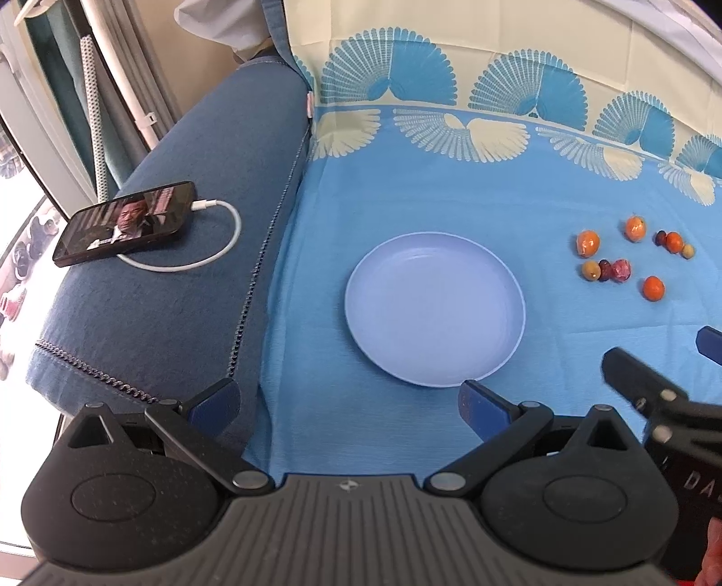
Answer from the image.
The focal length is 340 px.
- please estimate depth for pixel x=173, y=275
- about 257 mm
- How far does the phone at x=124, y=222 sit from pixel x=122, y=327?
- about 105 mm
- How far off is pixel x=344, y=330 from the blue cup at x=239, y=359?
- not in frame
